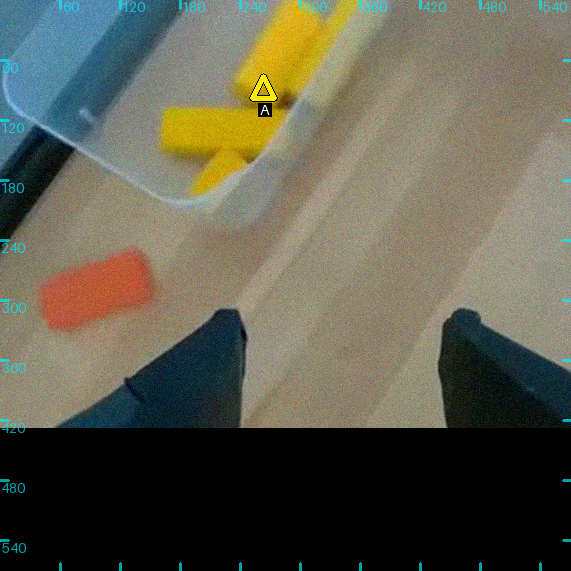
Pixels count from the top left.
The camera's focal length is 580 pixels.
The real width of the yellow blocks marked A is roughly 0.028 m.
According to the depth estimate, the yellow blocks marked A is 0.329 m from the camera.
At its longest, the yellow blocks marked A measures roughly 0.067 m.
